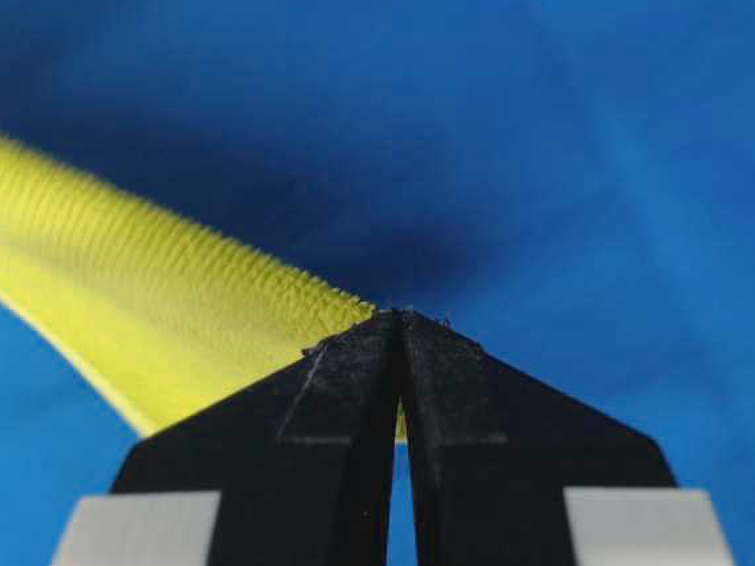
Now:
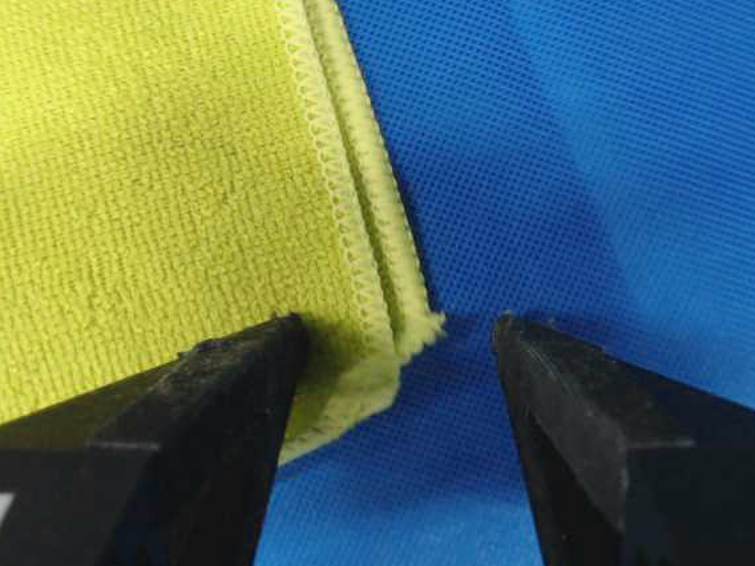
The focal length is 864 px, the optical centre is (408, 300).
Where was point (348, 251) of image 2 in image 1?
moved
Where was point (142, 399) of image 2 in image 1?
on the gripper
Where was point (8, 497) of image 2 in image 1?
on the gripper
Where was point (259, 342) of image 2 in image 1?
on the gripper
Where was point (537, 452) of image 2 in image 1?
on the gripper
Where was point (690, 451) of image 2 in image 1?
on the gripper
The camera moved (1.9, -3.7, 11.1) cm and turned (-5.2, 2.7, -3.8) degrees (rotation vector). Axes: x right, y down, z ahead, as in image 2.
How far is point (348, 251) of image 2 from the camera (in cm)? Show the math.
In image 1: it moved, so can't triangulate
Depth ≈ 15.7 cm
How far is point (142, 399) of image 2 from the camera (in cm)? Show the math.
In image 1: it moves with the camera, so can't triangulate
Depth ≈ 10.2 cm
